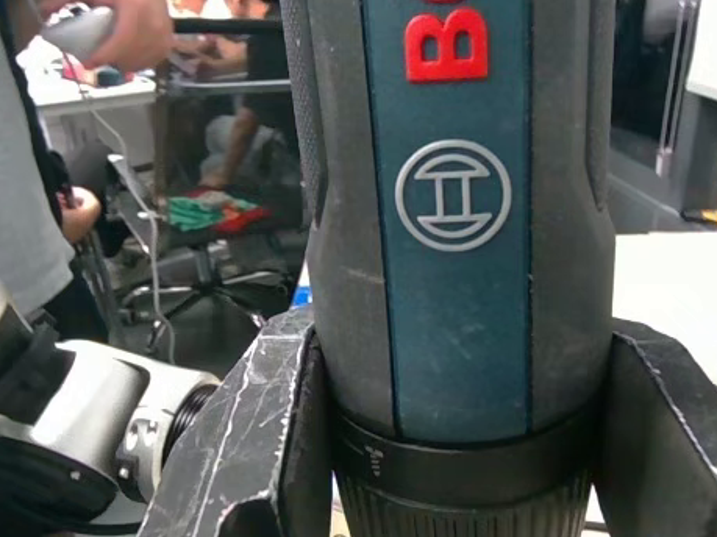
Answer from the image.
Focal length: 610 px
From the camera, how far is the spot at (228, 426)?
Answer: 67 mm
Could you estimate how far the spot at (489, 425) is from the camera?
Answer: 71 mm
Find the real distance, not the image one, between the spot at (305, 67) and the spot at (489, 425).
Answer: 45 mm
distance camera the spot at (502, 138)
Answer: 60 mm
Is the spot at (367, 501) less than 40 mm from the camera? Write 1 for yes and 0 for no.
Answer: 0
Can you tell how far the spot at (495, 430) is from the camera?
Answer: 71 mm
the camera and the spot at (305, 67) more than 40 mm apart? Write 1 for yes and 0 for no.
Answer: 1
